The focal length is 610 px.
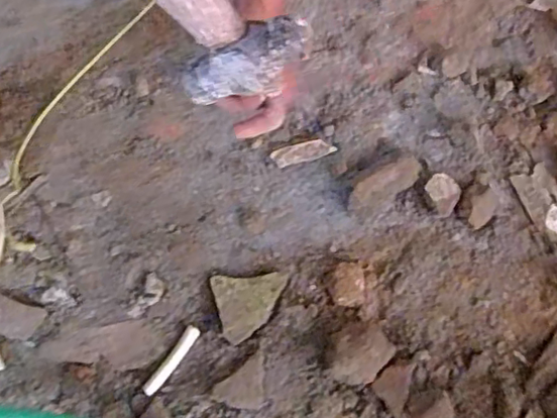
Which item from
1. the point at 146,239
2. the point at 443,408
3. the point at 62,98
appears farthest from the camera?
the point at 62,98

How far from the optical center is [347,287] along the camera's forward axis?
0.55m

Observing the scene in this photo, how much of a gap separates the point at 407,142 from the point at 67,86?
0.36 metres

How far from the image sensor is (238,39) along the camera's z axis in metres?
0.32

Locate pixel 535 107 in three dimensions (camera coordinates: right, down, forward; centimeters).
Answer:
(26.3, -10.4, 62.8)

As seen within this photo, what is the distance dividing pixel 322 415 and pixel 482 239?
0.22 metres

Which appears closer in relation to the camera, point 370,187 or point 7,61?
point 370,187

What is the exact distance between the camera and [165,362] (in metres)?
0.53

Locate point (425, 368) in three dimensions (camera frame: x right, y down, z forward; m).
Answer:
(0.127, 0.137, 0.536)

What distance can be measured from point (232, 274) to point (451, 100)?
0.949 feet

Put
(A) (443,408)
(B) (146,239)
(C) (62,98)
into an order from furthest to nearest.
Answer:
(C) (62,98), (B) (146,239), (A) (443,408)

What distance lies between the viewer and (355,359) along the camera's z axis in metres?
0.51

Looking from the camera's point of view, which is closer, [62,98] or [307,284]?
[307,284]

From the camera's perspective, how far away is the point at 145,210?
582 millimetres

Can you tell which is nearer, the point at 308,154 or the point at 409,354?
the point at 409,354

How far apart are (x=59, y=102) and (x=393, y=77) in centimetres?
35.2

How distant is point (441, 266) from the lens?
56.7 centimetres

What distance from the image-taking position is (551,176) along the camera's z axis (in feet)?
1.96

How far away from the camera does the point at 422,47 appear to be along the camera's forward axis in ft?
2.13

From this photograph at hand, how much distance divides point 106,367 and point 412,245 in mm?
296

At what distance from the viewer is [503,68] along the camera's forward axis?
25.63 inches

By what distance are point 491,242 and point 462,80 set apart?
17.9 centimetres

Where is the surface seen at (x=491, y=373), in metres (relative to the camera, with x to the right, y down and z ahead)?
(0.183, 0.141, 0.534)
